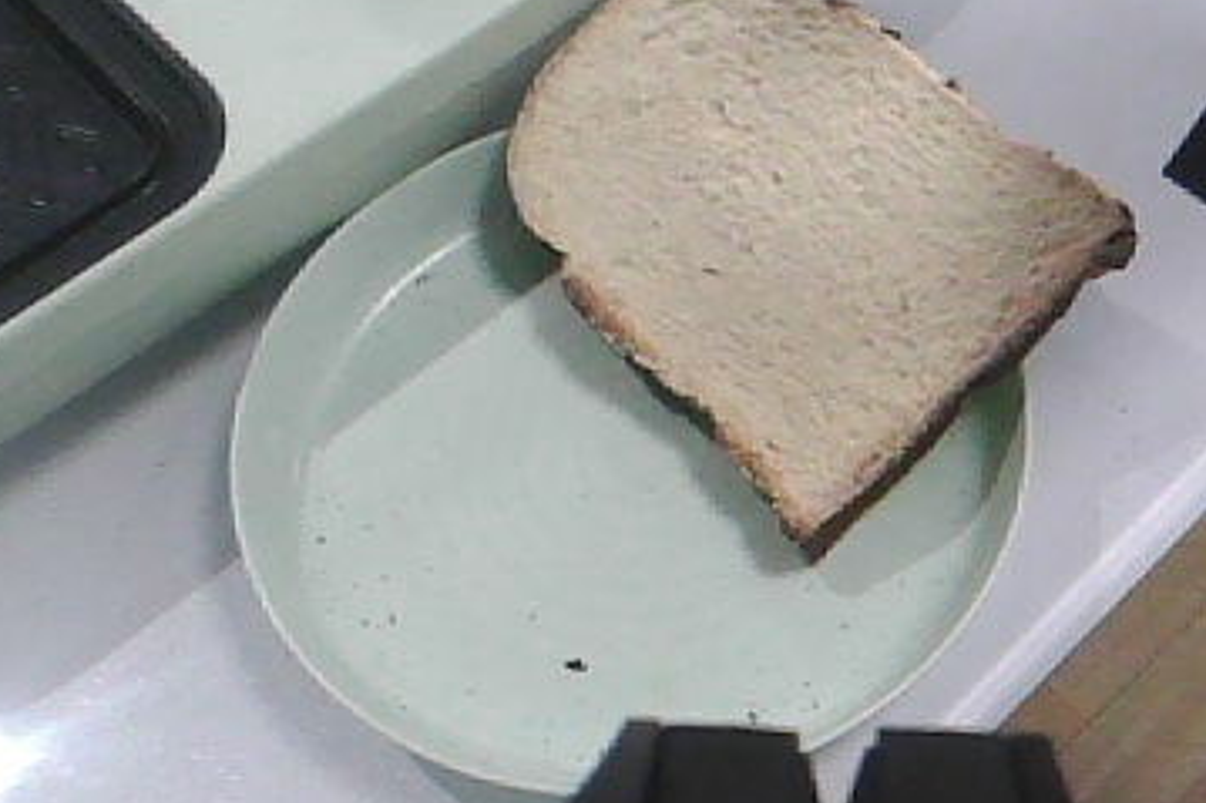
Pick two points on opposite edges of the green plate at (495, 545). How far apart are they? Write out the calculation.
Actual span ≈ 17.4 cm
Edge pixels: (257, 355), (926, 661)
Span in the image = √((926 - 257)² + (661 - 355)²) = 736 px
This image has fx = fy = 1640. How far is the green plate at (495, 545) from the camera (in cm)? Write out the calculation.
Depth = focal length × actual span / span in the image = 1640 × 17.4 / 736 = 38.8 cm
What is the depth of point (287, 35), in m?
0.390
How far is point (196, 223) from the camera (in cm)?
36.6
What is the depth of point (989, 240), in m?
0.388
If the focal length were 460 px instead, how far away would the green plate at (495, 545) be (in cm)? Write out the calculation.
Depth = focal length × actual span / span in the image = 460 × 17.4 / 736 = 10.9 cm
